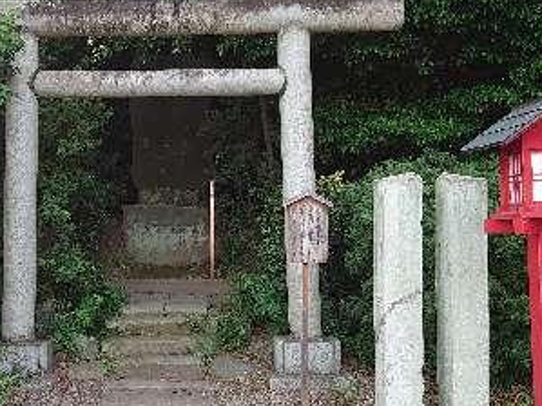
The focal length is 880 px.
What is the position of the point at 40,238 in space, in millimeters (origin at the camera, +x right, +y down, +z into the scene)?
(-2240, 342, 8355)

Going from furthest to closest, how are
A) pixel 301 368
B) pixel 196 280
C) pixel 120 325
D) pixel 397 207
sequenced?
1. pixel 196 280
2. pixel 120 325
3. pixel 301 368
4. pixel 397 207

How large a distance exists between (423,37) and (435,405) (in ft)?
12.9

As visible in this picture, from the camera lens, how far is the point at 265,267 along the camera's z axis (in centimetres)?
834

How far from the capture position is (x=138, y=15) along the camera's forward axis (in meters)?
7.30

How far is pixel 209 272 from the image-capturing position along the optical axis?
10.8m

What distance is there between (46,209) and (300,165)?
249cm

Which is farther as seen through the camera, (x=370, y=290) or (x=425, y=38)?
(x=425, y=38)

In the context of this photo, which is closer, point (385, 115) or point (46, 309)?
point (46, 309)

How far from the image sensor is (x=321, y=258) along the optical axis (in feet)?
21.3

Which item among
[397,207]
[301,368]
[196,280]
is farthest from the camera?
[196,280]

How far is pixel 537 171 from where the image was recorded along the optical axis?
451cm

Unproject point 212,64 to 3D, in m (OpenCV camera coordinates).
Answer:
(-0.72, -1.70, 10.82)

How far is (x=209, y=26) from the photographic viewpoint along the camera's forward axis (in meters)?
7.38

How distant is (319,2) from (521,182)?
340 cm

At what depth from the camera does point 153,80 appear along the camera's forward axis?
7.32 meters

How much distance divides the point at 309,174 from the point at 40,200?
8.67 ft

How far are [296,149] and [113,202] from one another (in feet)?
18.1

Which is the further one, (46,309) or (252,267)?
(252,267)

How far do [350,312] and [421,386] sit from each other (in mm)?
2406

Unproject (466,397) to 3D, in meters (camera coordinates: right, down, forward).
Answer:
(1.13, 1.14, 5.19)

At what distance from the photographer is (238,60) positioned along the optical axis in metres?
10.0

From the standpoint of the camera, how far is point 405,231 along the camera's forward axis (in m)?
5.28
